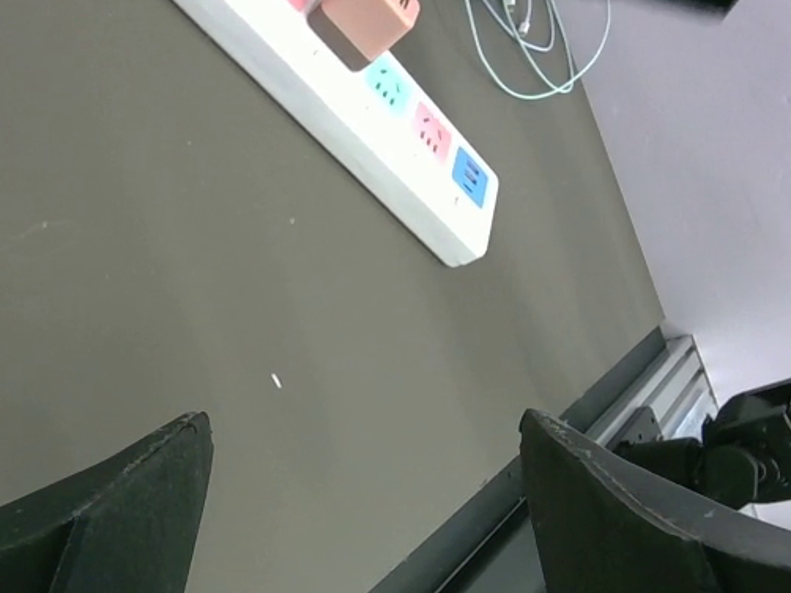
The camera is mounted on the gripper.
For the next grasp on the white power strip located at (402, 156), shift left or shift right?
right
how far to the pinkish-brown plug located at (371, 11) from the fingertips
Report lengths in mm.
255
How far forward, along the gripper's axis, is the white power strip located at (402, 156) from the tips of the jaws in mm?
242
